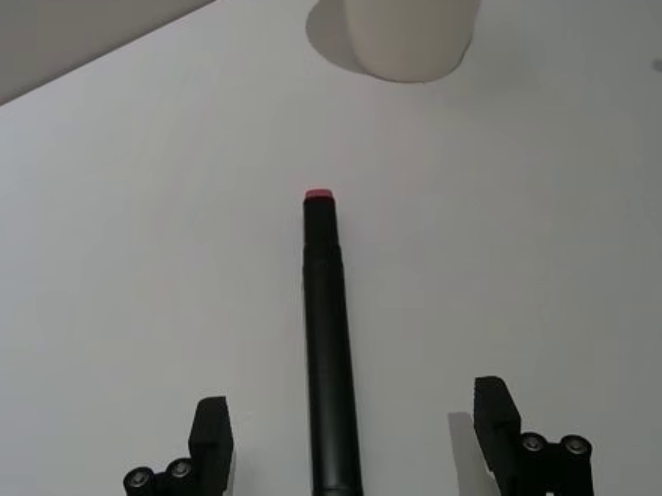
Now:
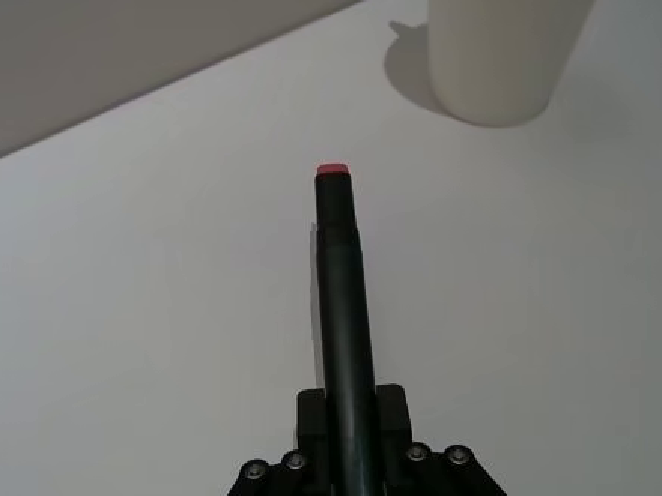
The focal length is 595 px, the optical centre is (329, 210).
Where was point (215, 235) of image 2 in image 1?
[145, 206]
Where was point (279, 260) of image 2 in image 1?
[209, 226]
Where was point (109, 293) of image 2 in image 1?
[40, 271]
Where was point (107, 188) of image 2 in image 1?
[31, 168]
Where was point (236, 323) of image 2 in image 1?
[170, 289]
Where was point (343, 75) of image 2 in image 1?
[266, 43]
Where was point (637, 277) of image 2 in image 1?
[552, 216]
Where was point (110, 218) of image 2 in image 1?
[36, 198]
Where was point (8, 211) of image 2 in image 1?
out of view
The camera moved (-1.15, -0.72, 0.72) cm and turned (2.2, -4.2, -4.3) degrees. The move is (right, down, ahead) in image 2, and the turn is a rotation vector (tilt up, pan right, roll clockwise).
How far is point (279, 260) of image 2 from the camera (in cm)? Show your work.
In image 1: (209, 226)
Lens distortion: small
Corrected for the turn = (209, 226) rotated by (-2.2, 4.2, 4.3) degrees = (252, 241)
Parallax in x = 252 − 279 = -27 px
Pixels from centre = 252 − 329 = -77 px
Depth = (focal length × move right − pixels from centre × move ahead) / parallax = (595 × (-1.15) − (-77) × 0.72) / (-27) = (-684.25 − (-55.44)) / (-27) = -628.81 / (-27) = 23.3 cm
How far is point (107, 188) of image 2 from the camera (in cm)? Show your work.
In image 1: (31, 168)
Lens distortion: small
Corrected for the turn = (31, 168) rotated by (-2.2, 4.2, 4.3) degrees = (87, 172)
Parallax in x = 87 − 107 = -20 px
Pixels from centre = 87 − 329 = -242 px
Depth = (focal length × move right − pixels from centre × move ahead) / parallax = (595 × (-1.15) − (-242) × 0.72) / (-20) = (-684.25 − (-174.24)) / (-20) = -510.01 / (-20) = 25.5 cm
